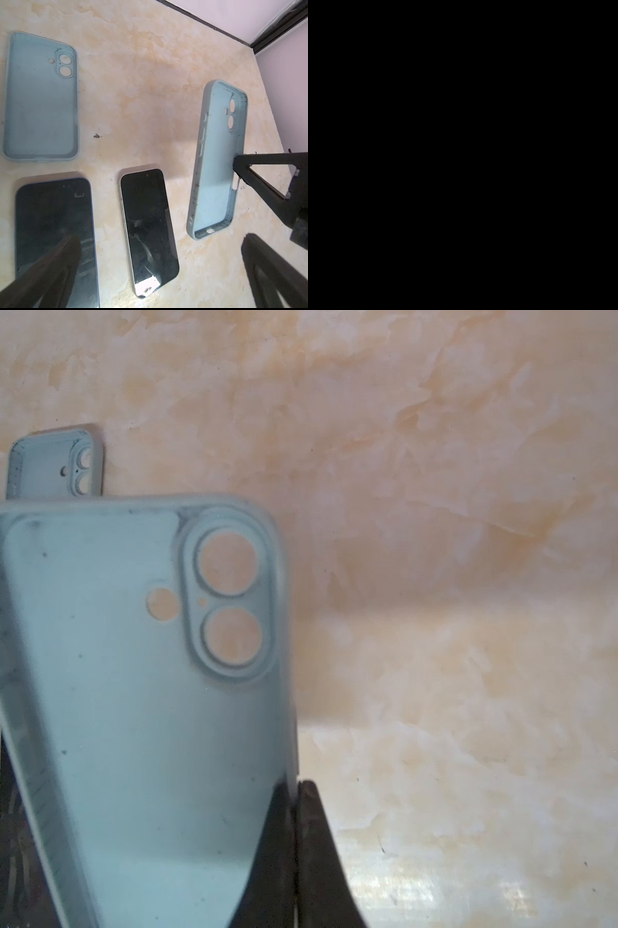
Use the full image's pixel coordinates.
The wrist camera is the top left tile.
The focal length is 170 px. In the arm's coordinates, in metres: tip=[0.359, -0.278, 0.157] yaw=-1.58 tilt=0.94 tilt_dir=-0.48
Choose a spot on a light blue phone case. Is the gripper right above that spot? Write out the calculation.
Light blue phone case: pixel (215, 160)
Where the gripper would land: (95, 228)
Gap right in the picture ≈ 0.089 m
Gap up in the picture ≈ 0.066 m
Picture right, in the arm's axes = (cos(yaw), sin(yaw)) = (cos(-1.58), sin(-1.58)) = (-0.009, -1.000)
Picture up, in the arm's axes = (-sin(yaw), cos(yaw)) = (1.000, -0.009)
Move = gap right × picture right + gap up × picture up = 0.089 × (-0.009, -1.000) + 0.066 × (1.000, -0.009) = (0.065, -0.090) m
Target = tip + move = (0.359, -0.278) + (0.065, -0.090) = (0.424, -0.368) m
Length of the move = √(0.065² + (-0.090)²) = 0.111 m
Lined up (within 0.02 m)? 0.111 ≥ 0.02, so no
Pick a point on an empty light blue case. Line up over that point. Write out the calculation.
Empty light blue case: pixel (39, 101)
Where the gripper would land: (95, 228)
Gap right in the picture ≈ -0.084 m
Gap up in the picture ≈ 0.135 m
Picture right, in the arm's axes = (cos(yaw), sin(yaw)) = (cos(-1.58), sin(-1.58)) = (-0.009, -1.000)
Picture up, in the arm's axes = (-sin(yaw), cos(yaw)) = (1.000, -0.009)
Move = gap right × picture right + gap up × picture up = -0.084 × (-0.009, -1.000) + 0.135 × (1.000, -0.009) = (0.136, 0.083) m
Target = tip + move = (0.359, -0.278) + (0.136, 0.083) = (0.495, -0.195) m
Length of the move = √(0.136² + 0.083²) = 0.159 m
Lined up to begin with (within 0.02 m)? 0.159 ≥ 0.02, so no
